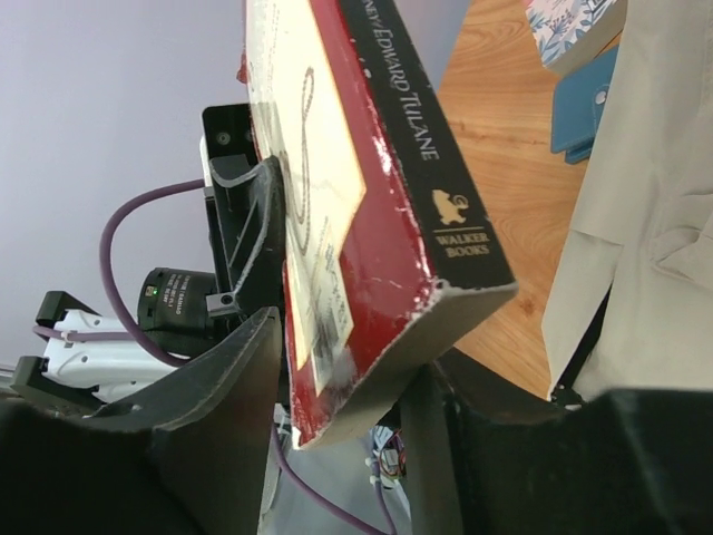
camera to the spot at column 426, row 49 distance pls
(Unit: cm)
Answer: 69.2 centimetres
Give the depth of the spot at column 563, row 224 relative to the camera. (Unit: cm)
Answer: 39.6 centimetres
If I'm looking through this camera, how far away is the spot at column 633, row 96 (cm)?
Answer: 29.7 centimetres
Find which of the spot at column 693, row 205 and the spot at column 340, row 297 lies farther from the camera.
Answer: the spot at column 693, row 205
Along the viewing direction, how far away is the spot at column 397, row 134 (cm)?
Answer: 7.7 centimetres
How far from the camera would you say the spot at column 663, row 312 is (cm)?
Answer: 24.9 centimetres
How far off is the spot at column 340, row 297 from the spot at column 633, row 96 (cm)?
Answer: 28.1 centimetres
If you stretched a string from the spot at column 397, row 134 straight to the spot at column 693, row 205, how long would it be (cm)?
Answer: 22.2 centimetres
